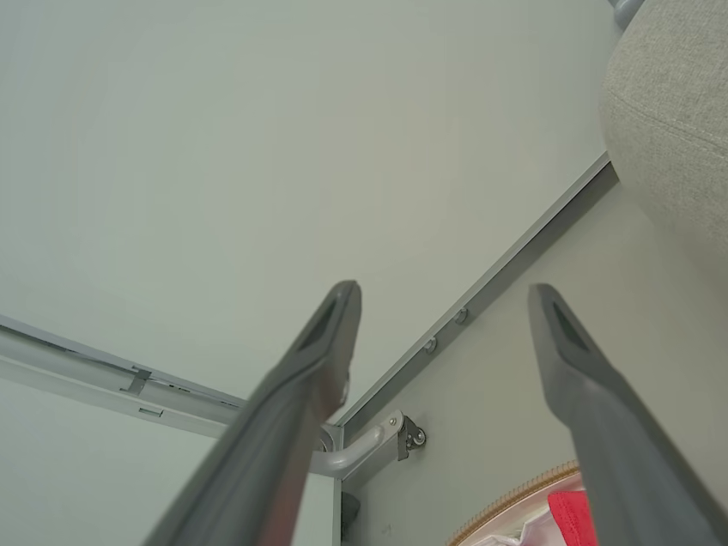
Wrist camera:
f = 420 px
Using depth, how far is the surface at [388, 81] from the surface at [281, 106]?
Looks like 15 centimeters.
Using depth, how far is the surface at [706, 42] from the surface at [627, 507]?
Looks like 28 centimeters.
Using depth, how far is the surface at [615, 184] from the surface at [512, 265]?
Looks like 24 centimeters.
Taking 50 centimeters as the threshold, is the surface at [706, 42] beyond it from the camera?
No
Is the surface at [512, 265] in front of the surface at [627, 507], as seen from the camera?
No
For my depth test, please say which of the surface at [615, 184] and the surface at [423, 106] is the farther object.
I'd go with the surface at [615, 184].
